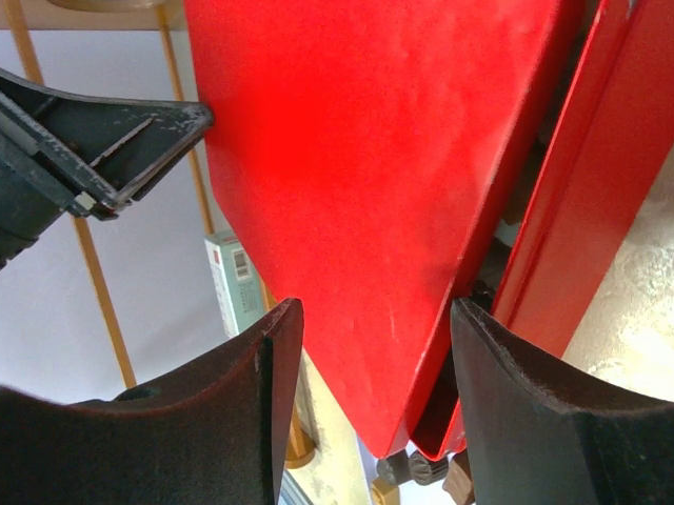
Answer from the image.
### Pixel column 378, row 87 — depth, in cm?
15.0

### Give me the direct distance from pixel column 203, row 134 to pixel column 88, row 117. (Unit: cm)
6.9

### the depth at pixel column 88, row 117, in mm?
277

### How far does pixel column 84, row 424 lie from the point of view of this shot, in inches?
1.8

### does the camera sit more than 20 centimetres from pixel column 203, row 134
yes

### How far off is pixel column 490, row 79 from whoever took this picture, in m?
0.111

